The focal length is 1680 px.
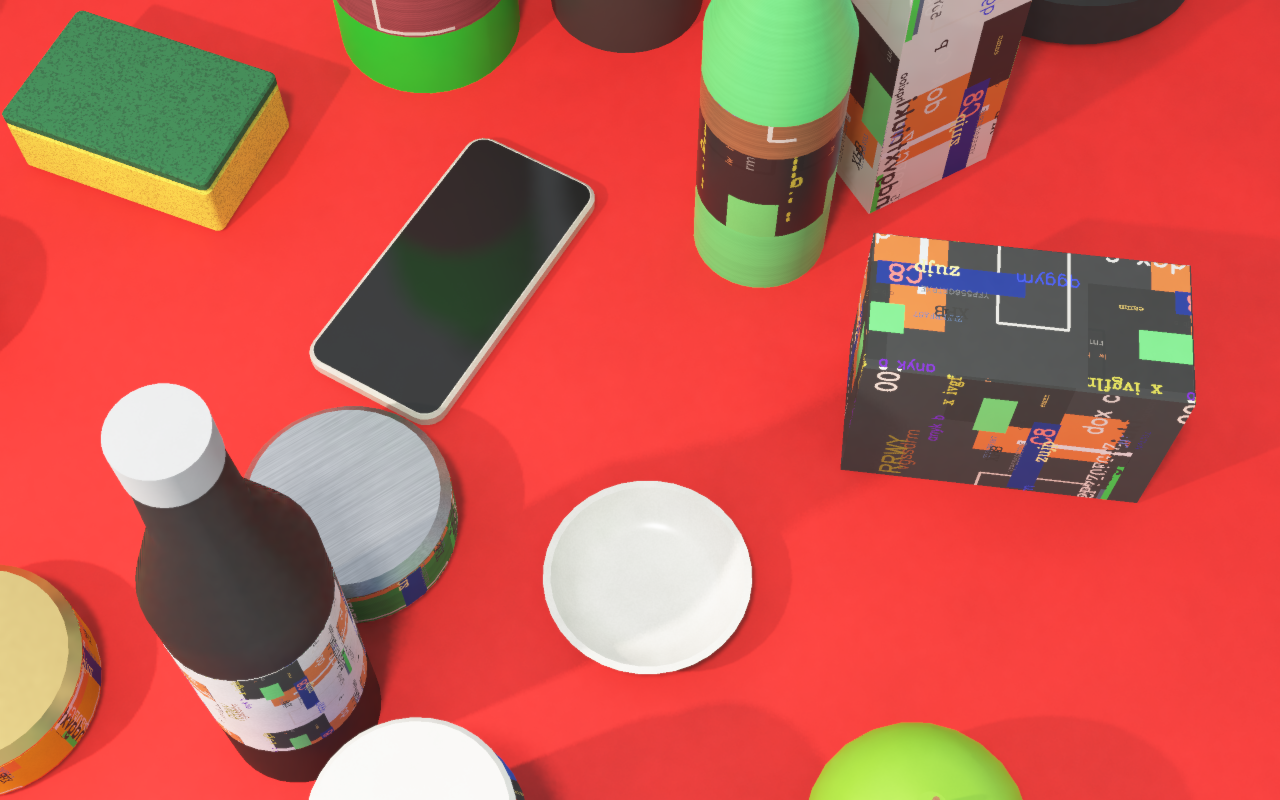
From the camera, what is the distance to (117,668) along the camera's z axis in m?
0.669

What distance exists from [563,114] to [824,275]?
0.494 ft

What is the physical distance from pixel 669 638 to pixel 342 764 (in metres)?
0.170

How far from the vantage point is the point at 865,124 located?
0.735 meters

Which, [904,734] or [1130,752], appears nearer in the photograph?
[904,734]

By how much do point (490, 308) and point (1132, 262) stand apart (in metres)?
0.271

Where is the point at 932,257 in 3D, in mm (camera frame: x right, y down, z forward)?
(114, -56, 659)

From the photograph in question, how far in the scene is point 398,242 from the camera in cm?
75.7

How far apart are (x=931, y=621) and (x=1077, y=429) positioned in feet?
0.317

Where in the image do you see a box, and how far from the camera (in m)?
(1018,367), 0.635 m

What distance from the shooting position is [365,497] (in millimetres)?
666

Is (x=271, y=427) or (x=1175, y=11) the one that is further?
(x=1175, y=11)

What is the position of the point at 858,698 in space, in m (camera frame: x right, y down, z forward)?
(0.086, 0.117, 0.662)

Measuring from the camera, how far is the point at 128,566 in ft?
2.263

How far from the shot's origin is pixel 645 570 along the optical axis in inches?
26.95

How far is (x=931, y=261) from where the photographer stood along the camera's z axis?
2.158ft

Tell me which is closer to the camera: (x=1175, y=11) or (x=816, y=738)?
(x=816, y=738)

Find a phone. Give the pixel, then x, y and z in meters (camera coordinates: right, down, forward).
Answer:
(452,281), at (-0.083, -0.053, 0.747)

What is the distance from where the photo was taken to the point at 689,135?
79.7 cm
